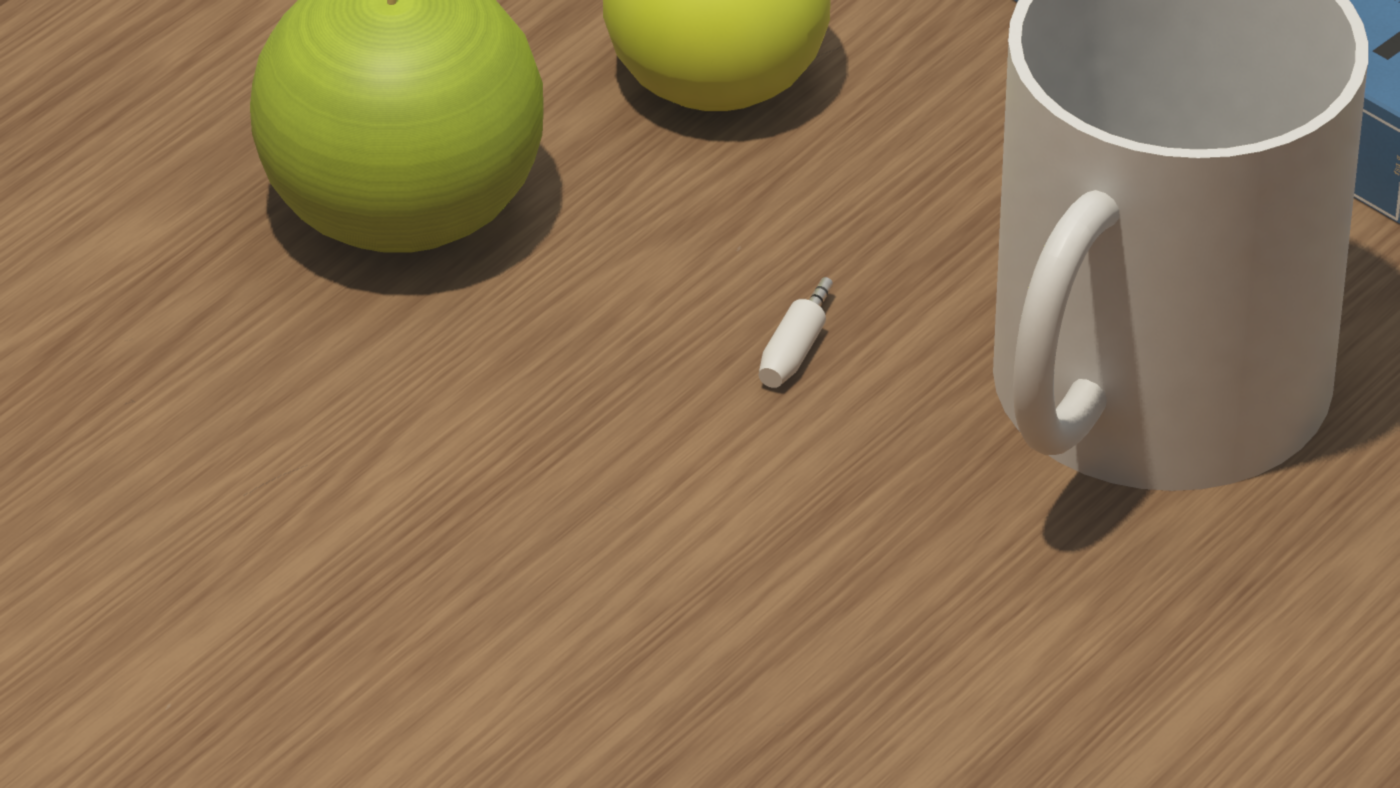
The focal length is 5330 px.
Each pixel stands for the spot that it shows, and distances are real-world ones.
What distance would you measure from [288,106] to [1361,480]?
29.1 cm

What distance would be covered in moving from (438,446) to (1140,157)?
204 mm

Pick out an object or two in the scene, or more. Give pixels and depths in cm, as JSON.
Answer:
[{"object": "plug", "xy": [794, 337], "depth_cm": 137.4}]

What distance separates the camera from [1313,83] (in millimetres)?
1340

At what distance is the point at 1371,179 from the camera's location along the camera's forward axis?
1419mm

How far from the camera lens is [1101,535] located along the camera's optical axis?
1333 millimetres

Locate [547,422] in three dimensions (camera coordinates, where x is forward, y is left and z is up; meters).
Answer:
(1.365, 0.039, -0.007)

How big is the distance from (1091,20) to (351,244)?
0.669 ft

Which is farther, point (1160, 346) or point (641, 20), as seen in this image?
point (641, 20)

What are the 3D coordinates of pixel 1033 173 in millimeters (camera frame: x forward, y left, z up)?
(1303, -81, 54)

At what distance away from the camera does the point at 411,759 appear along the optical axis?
127.7cm

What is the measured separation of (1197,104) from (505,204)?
18.3 cm

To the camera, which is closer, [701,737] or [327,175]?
[701,737]

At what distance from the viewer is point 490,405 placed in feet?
4.49

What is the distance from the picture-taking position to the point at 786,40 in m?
1.43

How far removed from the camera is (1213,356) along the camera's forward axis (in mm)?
1315

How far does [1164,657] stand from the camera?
1.30 metres
